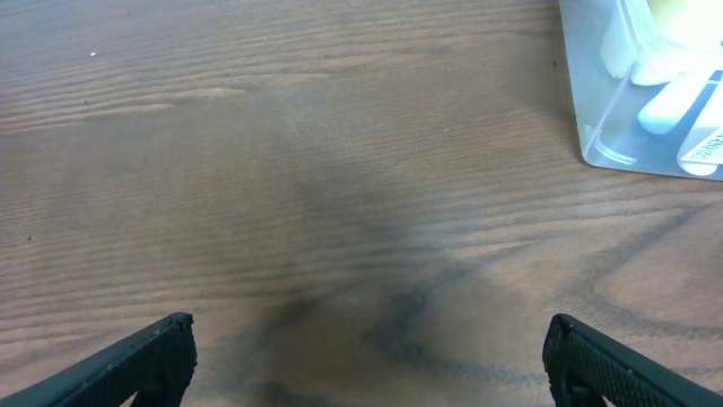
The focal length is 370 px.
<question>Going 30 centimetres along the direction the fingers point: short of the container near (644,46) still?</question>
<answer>No.</answer>
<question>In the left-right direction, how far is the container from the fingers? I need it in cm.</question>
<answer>13 to the right</answer>
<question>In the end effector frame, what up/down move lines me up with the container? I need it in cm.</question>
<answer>6 up</answer>
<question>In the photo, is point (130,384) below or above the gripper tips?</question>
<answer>Below.</answer>
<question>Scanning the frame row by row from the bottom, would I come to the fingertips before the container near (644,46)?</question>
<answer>Yes.</answer>
